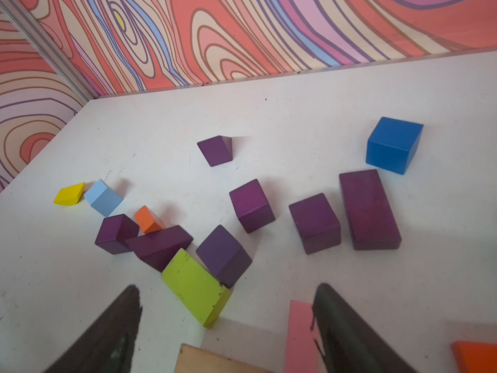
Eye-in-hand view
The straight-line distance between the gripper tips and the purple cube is 3.6 inches.
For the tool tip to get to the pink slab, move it 1.7 inches right, 2.3 inches down and 0.7 inches forward.
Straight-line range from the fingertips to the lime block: 4.4 inches.
